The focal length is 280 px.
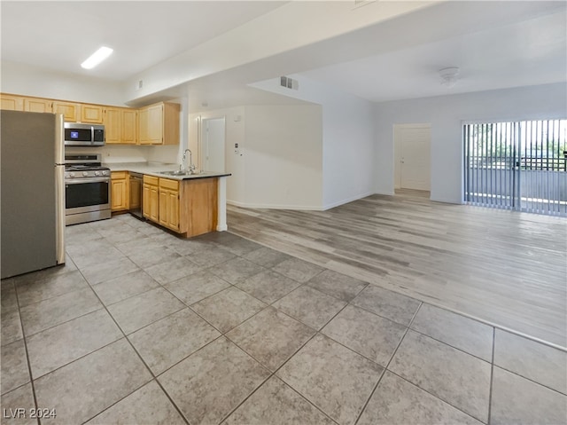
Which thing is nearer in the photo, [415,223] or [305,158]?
[415,223]

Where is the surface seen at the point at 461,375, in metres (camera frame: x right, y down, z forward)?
(1.05, 0.97, 1.67)

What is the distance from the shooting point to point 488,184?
6918mm

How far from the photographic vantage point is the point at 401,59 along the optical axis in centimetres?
447

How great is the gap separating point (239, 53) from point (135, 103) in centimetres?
362

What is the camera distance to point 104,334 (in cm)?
201

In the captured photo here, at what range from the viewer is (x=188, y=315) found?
7.44ft

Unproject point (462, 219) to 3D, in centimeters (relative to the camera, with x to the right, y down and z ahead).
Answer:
(353, 14, 554)

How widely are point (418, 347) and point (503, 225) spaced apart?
14.6 ft

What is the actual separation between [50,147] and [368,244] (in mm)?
4065

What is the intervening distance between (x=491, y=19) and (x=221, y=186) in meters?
3.77

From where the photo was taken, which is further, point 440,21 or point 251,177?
point 251,177

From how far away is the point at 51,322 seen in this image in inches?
84.5

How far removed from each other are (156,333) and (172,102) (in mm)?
4610

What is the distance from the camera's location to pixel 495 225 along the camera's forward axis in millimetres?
5082

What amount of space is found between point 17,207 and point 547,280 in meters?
5.50

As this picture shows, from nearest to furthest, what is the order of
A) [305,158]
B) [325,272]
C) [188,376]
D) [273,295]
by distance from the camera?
[188,376] → [273,295] → [325,272] → [305,158]

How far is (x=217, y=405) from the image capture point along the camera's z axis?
1.46 m

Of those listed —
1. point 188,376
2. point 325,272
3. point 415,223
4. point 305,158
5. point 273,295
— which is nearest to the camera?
point 188,376

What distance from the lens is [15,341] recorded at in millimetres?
1922

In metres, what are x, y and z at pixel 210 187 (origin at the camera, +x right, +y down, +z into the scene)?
(-1.20, -0.41, 4.61)

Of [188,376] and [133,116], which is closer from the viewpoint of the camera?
[188,376]

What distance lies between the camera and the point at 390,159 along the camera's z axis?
8.42 meters
